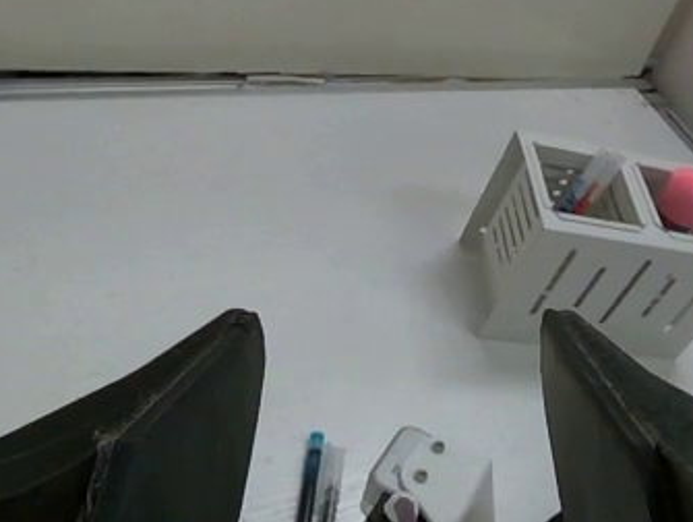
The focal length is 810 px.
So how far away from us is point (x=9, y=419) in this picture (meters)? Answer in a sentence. Point (x=9, y=419) appears at a camera distance of 0.501 m.
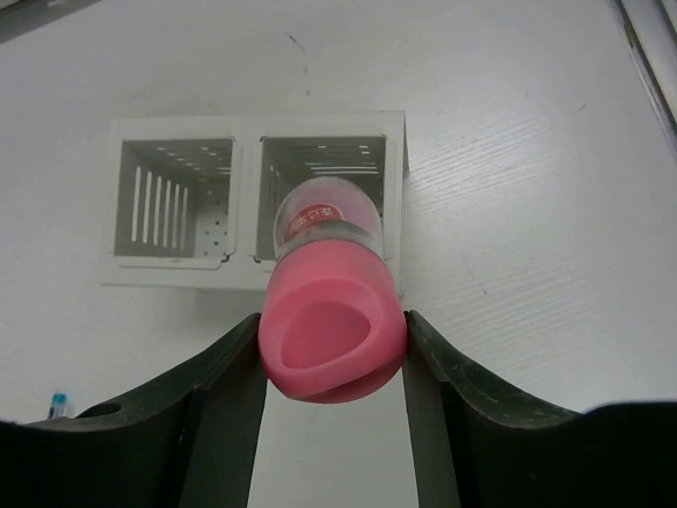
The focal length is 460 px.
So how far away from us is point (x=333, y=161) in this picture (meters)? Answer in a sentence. Point (x=333, y=161) appears at a camera distance of 0.304 m.
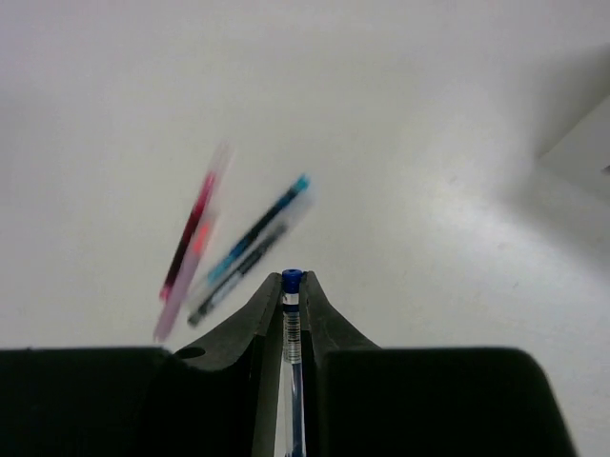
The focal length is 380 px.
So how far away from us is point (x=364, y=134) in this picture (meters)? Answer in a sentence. Point (x=364, y=134) appears at a camera distance of 0.293 m.
